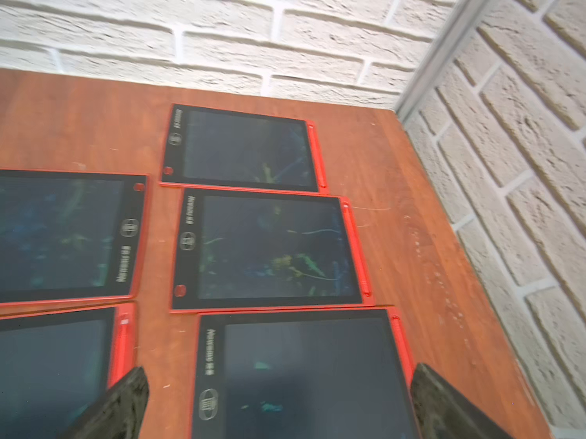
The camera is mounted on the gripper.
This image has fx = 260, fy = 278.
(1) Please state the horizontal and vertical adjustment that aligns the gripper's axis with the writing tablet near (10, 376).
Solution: 21.0 cm to the left; 9.3 cm down.
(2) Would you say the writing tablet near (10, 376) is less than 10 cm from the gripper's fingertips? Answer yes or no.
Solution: No.
